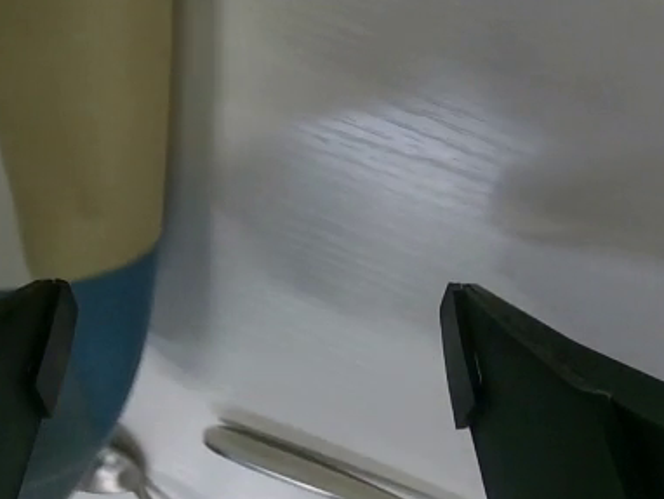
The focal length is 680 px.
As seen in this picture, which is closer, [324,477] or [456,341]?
[456,341]

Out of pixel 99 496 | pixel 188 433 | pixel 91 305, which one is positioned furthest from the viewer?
pixel 99 496

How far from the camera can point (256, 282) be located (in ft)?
0.651

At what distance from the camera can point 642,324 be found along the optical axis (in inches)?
6.27

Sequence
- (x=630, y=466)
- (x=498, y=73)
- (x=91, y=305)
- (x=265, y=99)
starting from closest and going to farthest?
1. (x=630, y=466)
2. (x=498, y=73)
3. (x=265, y=99)
4. (x=91, y=305)

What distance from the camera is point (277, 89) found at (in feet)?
0.520

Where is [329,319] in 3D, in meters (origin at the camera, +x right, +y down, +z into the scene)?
(-0.001, 0.020, 0.196)

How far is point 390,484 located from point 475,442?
0.097 m

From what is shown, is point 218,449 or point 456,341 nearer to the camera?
point 456,341

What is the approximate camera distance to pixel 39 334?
0.438ft

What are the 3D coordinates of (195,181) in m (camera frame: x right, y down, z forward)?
(-0.038, -0.019, 0.185)

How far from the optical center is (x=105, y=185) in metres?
0.170

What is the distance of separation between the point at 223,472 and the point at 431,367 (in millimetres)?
113

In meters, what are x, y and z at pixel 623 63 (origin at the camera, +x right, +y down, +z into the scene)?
(0.054, -0.035, 0.129)

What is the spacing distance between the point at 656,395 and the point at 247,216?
0.386 ft

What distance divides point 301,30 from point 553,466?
100mm

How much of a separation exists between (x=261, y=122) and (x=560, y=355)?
0.092 meters

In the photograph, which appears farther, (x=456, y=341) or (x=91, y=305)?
(x=91, y=305)

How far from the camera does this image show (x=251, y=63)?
15.7 centimetres

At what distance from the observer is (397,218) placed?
166 millimetres

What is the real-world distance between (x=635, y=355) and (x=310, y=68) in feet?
0.329

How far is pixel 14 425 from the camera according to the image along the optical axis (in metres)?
0.122

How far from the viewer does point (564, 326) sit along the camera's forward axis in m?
0.167
